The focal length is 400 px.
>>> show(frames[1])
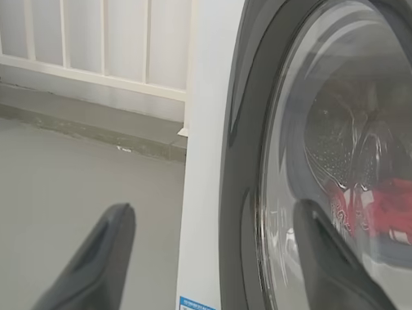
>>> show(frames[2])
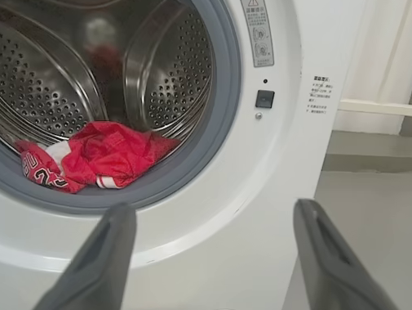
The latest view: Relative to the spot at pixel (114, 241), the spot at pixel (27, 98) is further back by two feet.
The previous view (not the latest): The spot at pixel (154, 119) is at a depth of six feet.
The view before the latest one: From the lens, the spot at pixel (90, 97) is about six feet away.
